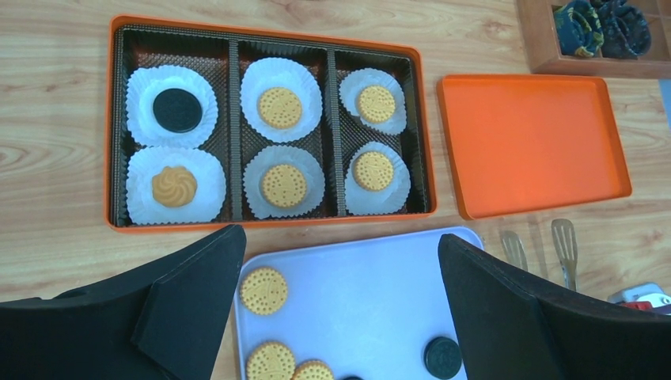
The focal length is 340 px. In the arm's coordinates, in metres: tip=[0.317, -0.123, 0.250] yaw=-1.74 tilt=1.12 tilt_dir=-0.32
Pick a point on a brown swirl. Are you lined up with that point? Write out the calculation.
Brown swirl: pixel (173, 182)
Where the gripper would land if it went straight down: (279, 255)
Offset right in the image ≈ -0.109 m
Offset up in the image ≈ 0.066 m
Image right, in the arm's axes = (cos(yaw), sin(yaw)) = (cos(-1.74), sin(-1.74)) = (-0.168, -0.986)
Image up, in the arm's axes = (-sin(yaw), cos(yaw)) = (0.986, -0.168)
Move = offset right × image right + offset up × image up = -0.109 × (-0.168, -0.986) + 0.066 × (0.986, -0.168) = (0.083, 0.096) m
Goal = tip + move = (0.317, -0.123) + (0.083, 0.096) = (0.400, -0.027) m
Length of the move = √(0.083² + 0.096²) = 0.127 m
Lined up (within 0.02 m)? 0.127 ≥ 0.02, so no
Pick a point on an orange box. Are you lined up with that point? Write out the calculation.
Orange box: pixel (152, 43)
Where the gripper would land if it went straight down: (279, 255)
Offset right in the image ≈ -0.142 m
Offset up in the image ≈ 0.203 m
Image right, in the arm's axes = (cos(yaw), sin(yaw)) = (cos(-1.74), sin(-1.74)) = (-0.168, -0.986)
Image up, in the arm's axes = (-sin(yaw), cos(yaw)) = (0.986, -0.168)
Move = offset right × image right + offset up × image up = -0.142 × (-0.168, -0.986) + 0.203 × (0.986, -0.168) = (0.224, 0.106) m
Goal = tip + move = (0.317, -0.123) + (0.224, 0.106) = (0.541, -0.017) m
Length of the move = √(0.224² + 0.106²) = 0.248 m
Lined up (within 0.02 m)? 0.248 ≥ 0.02, so no
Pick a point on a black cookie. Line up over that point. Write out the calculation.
Black cookie: pixel (178, 110)
Where the gripper would land if it went straight down: (279, 255)
Offset right in the image ≈ -0.114 m
Offset up in the image ≈ 0.142 m
Image right, in the arm's axes = (cos(yaw), sin(yaw)) = (cos(-1.74), sin(-1.74)) = (-0.168, -0.986)
Image up, in the arm's axes = (-sin(yaw), cos(yaw)) = (0.986, -0.168)
Move = offset right × image right + offset up × image up = -0.114 × (-0.168, -0.986) + 0.142 × (0.986, -0.168) = (0.159, 0.089) m
Goal = tip + move = (0.317, -0.123) + (0.159, 0.089) = (0.476, -0.034) m
Length of the move = √(0.159² + 0.089²) = 0.182 m
Lined up already (within 0.02 m)? 0.182 ≥ 0.02, so no
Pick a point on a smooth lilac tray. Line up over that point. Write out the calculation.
Smooth lilac tray: pixel (359, 318)
Where the gripper would land if it went straight down: (279, 255)
Offset right in the image ≈ 0.096 m
Offset up in the image ≈ -0.067 m
Image right, in the arm's axes = (cos(yaw), sin(yaw)) = (cos(-1.74), sin(-1.74)) = (-0.168, -0.986)
Image up, in the arm's axes = (-sin(yaw), cos(yaw)) = (0.986, -0.168)
Move = offset right × image right + offset up × image up = 0.096 × (-0.168, -0.986) + (-0.067) × (0.986, -0.168) = (-0.082, -0.083) m
Goal = tip + move = (0.317, -0.123) + (-0.082, -0.083) = (0.235, -0.206) m
Length of the move = √((-0.082)² + (-0.083)²) = 0.117 m
Lined up already (within 0.02 m)? 0.117 ≥ 0.02, so no
